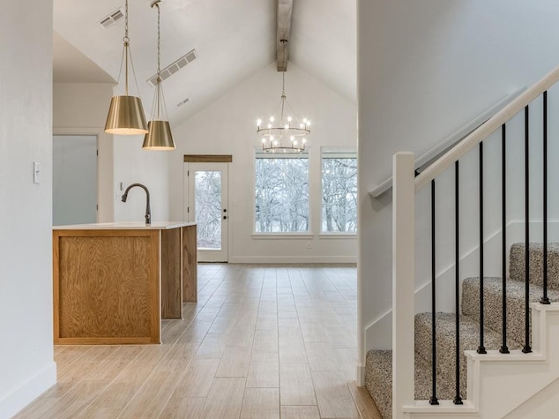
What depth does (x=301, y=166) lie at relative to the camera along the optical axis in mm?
9569

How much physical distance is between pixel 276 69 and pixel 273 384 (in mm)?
7738

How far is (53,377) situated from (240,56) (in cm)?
638

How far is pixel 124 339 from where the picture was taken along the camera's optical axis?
3.54 m

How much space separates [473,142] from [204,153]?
7.89m

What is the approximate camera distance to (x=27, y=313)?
2.43 metres

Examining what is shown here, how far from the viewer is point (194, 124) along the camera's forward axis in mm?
9444

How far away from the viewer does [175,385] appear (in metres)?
2.67

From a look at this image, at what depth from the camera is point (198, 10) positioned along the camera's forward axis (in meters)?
5.60

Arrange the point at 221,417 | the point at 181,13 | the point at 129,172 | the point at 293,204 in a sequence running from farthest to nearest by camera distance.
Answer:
1. the point at 293,204
2. the point at 129,172
3. the point at 181,13
4. the point at 221,417

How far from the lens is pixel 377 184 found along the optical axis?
8.81 ft

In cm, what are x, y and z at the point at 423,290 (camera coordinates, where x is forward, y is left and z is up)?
(267, -83, -47)

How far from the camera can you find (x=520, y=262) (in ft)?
8.44

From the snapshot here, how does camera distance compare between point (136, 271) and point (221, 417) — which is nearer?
point (221, 417)

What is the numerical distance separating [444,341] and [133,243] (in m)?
2.38

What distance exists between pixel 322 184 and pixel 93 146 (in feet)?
14.5

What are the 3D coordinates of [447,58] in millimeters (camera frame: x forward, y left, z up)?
(2728, -992, 890)

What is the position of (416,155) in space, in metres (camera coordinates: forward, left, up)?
(2.71, -0.80, 0.32)

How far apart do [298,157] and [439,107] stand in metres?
6.86

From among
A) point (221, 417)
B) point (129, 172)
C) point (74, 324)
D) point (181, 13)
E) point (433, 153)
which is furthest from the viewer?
point (129, 172)

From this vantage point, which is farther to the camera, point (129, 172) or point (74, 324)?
point (129, 172)

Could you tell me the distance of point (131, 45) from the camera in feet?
18.1
